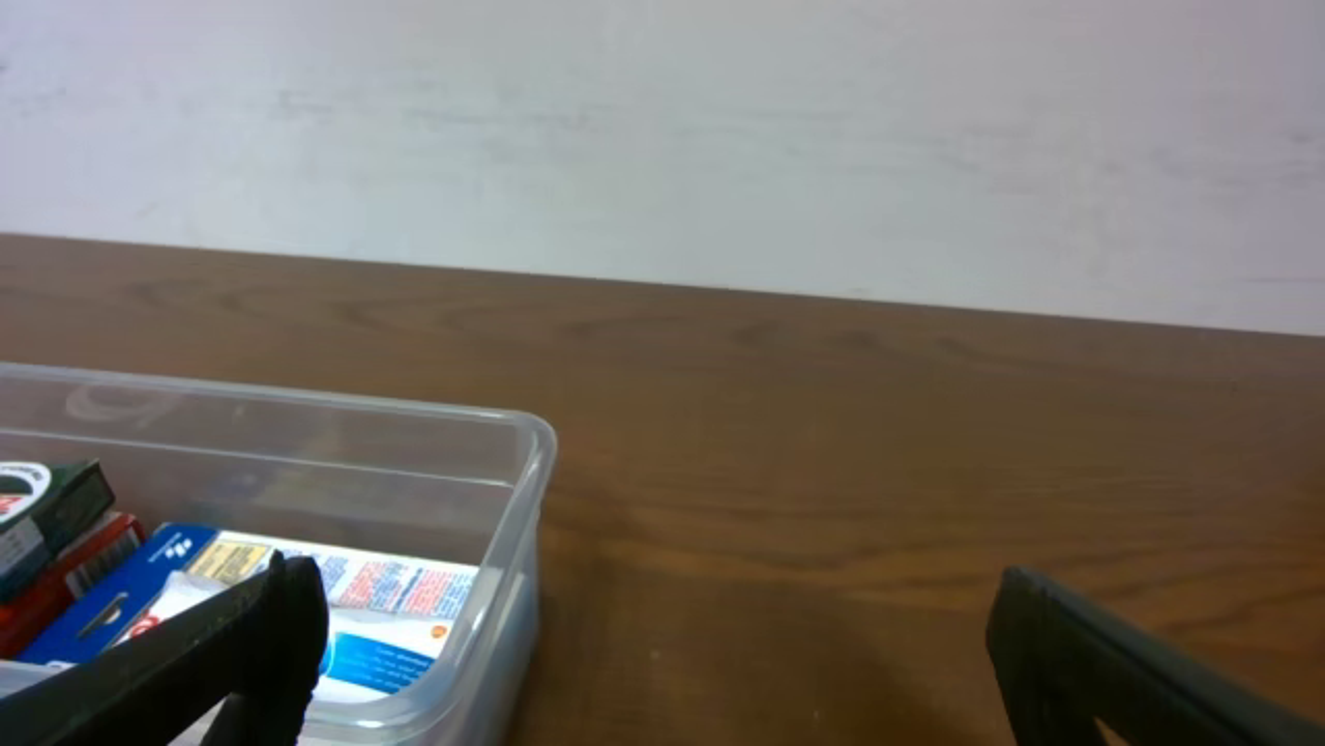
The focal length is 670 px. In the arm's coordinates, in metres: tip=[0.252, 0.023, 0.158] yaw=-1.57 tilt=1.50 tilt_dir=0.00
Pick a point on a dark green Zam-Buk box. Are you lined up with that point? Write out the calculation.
Dark green Zam-Buk box: at (56, 498)
Spot straight below the gripper: below the picture
Error right in the picture: about -0.236 m
Error up in the picture: about 0.134 m
Picture right, in the arm's axes = (cos(yaw), sin(yaw)) = (cos(-1.57), sin(-1.57)) = (0.001, -1.000)
Picture up, in the arm's axes = (-sin(yaw), cos(yaw)) = (1.000, 0.001)
Move = error right * picture right + error up * picture up = -0.236 * (0.001, -1.000) + 0.134 * (1.000, 0.001) = (0.134, 0.236) m
Target = tip + move = (0.252, 0.023) + (0.134, 0.236) = (0.386, 0.259) m
Distance to move = sqrt(0.134^2 + 0.236^2) = 0.271 m
Lined up (within 0.02 m)? 0.271 >= 0.02, so no
